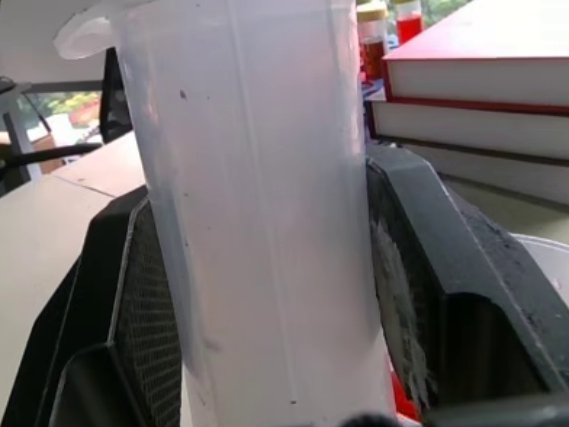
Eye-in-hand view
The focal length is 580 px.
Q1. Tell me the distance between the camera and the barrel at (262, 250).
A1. around 0.083 m

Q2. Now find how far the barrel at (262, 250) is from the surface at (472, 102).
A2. around 0.383 m

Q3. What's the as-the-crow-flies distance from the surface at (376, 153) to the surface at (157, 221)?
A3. around 0.035 m

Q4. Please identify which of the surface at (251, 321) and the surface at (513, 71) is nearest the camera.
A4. the surface at (251, 321)

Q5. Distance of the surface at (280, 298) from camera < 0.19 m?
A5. yes

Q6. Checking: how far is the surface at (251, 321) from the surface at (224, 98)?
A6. around 0.034 m

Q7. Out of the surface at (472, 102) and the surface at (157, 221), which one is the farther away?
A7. the surface at (472, 102)

